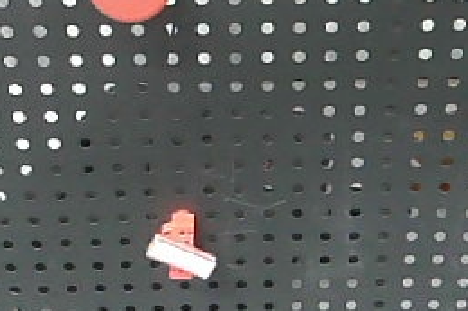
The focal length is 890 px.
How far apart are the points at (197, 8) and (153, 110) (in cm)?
6.0
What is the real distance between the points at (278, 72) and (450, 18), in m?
0.089
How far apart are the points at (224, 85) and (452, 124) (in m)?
0.120
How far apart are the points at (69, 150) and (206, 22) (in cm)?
10.1
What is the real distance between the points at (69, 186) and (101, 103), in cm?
5.3
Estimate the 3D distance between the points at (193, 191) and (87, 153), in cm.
5.9
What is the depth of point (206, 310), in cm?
51.0
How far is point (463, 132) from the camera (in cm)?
46.0
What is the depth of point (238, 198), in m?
0.478
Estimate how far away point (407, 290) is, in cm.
50.5
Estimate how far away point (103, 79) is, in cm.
44.2
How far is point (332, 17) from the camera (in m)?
0.432
